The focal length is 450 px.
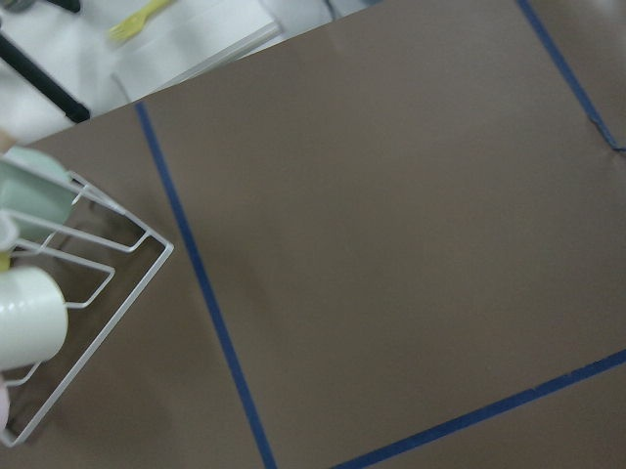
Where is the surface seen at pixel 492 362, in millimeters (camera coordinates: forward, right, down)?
(391, 154, 107)

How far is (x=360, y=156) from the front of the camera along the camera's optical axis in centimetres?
43.3

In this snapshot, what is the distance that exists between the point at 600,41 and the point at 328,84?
10.57 inches

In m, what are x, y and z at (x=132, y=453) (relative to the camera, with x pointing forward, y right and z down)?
(0.395, -0.158, 0.189)

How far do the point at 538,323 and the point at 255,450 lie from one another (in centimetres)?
26.7

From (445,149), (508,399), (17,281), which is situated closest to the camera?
(17,281)

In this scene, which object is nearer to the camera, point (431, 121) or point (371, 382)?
point (371, 382)

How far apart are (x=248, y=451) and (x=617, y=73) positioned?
0.489m

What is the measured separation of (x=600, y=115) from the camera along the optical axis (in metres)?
0.427

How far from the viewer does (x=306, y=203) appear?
42.8 centimetres

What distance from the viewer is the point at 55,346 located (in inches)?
12.82

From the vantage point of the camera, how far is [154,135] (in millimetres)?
451

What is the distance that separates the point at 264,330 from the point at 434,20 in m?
0.348

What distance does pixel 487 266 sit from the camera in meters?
0.406

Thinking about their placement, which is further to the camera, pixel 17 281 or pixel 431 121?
pixel 431 121

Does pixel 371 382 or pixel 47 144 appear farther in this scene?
pixel 47 144

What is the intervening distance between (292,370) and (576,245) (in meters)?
0.275

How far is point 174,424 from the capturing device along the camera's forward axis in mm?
398

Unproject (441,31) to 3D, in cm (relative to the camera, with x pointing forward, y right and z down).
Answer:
(45.4, 12.8, -20.5)

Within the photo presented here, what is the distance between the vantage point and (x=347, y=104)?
0.444m

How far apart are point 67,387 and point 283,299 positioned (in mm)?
210

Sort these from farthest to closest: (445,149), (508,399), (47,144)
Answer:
(47,144), (445,149), (508,399)

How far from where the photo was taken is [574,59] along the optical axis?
0.439 m
